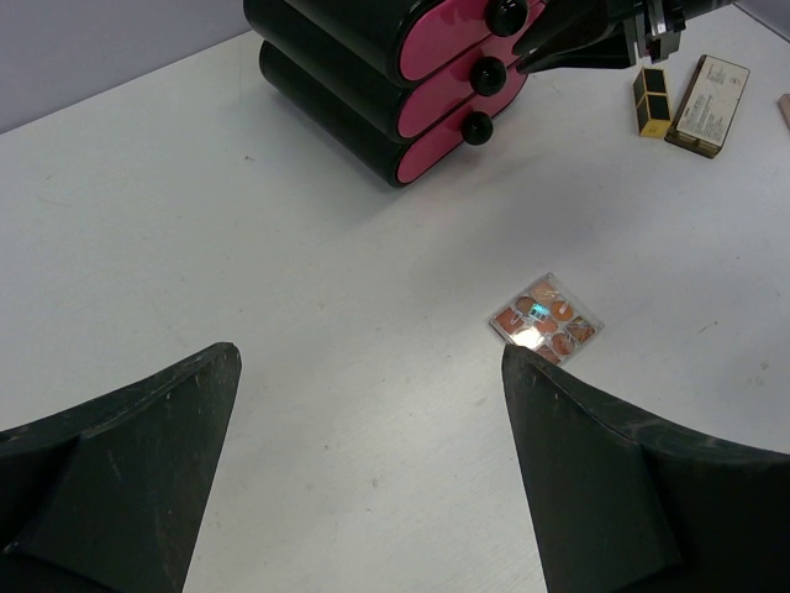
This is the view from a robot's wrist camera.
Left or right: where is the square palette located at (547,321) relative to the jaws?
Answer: right
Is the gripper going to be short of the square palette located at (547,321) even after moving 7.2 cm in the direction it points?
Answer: yes
